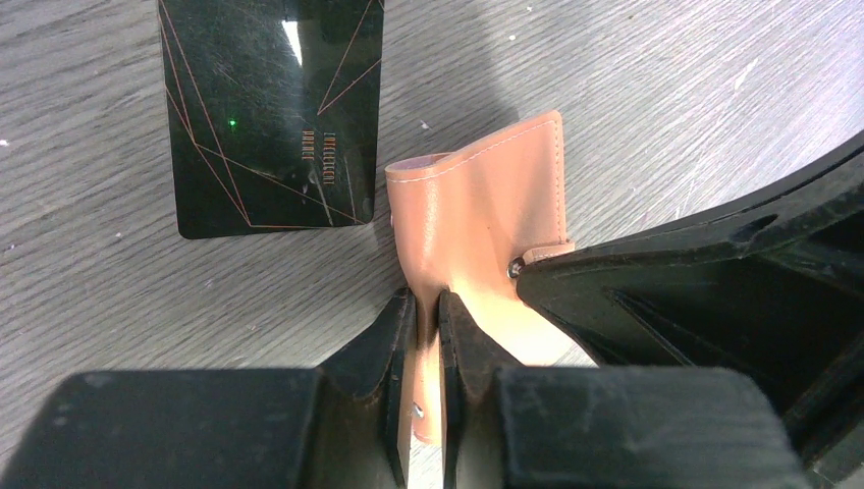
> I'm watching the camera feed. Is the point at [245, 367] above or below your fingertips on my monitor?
In the shot, the point at [245, 367] is below the fingertips.
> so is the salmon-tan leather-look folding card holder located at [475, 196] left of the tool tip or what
No
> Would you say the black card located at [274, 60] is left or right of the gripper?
It's left for the black card located at [274, 60].
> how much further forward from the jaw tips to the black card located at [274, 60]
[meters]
Roughly 0.023 meters.
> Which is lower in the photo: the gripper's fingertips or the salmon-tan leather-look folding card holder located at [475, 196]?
In the photo, the gripper's fingertips appear lower than the salmon-tan leather-look folding card holder located at [475, 196].
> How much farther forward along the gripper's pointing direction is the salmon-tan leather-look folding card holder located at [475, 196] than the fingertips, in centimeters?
Roughly 1.7 centimeters.
